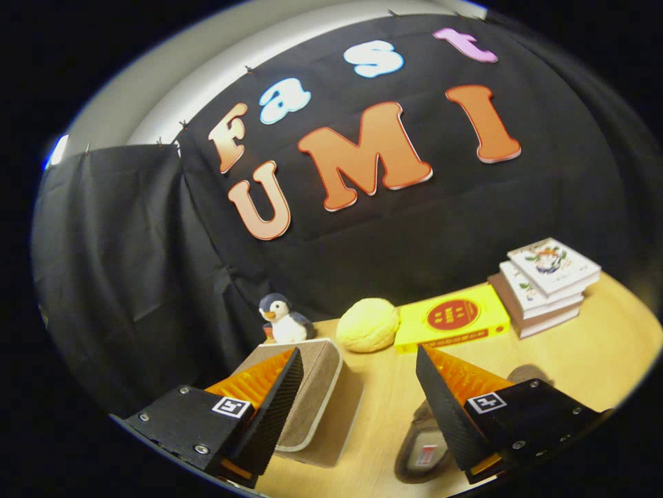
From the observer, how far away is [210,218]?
3.334ft

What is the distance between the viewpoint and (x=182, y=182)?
1023 millimetres

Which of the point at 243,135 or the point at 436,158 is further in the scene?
the point at 243,135

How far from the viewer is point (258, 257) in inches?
38.32

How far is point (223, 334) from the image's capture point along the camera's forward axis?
97.8cm

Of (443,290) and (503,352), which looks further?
(443,290)

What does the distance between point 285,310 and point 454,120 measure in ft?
2.67

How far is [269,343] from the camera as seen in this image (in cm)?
75.2

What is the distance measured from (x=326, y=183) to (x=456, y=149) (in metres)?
0.42

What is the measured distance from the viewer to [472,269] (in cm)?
60.4

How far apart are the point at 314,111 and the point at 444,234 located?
2.087ft

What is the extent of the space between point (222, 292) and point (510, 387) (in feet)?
3.71

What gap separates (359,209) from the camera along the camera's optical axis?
2.272 feet

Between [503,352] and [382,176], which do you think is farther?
[382,176]

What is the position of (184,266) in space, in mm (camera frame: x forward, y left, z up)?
(950, 736, -89)

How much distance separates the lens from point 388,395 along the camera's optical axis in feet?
1.09

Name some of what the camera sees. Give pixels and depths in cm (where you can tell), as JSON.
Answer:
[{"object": "pale yellow round sponge-like ball", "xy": [367, 324], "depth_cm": 47.2}, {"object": "red round emblem", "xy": [453, 319], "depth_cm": 42.8}, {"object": "grey-brown shoe", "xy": [418, 449]}, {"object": "pale wooden tabletop", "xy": [601, 353]}]

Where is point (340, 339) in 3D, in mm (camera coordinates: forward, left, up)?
(493, -17, -242)
